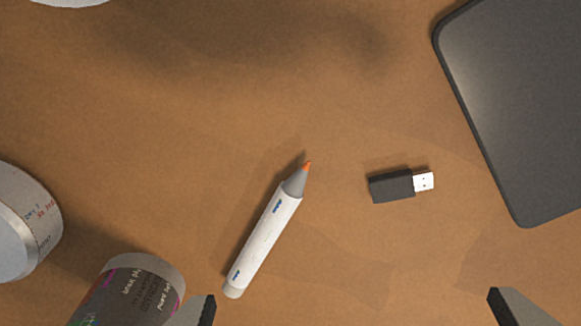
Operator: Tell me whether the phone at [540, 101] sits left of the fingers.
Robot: No
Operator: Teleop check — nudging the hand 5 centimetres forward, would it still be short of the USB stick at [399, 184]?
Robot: Yes
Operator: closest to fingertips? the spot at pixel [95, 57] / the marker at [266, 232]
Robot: marker at [266, 232]
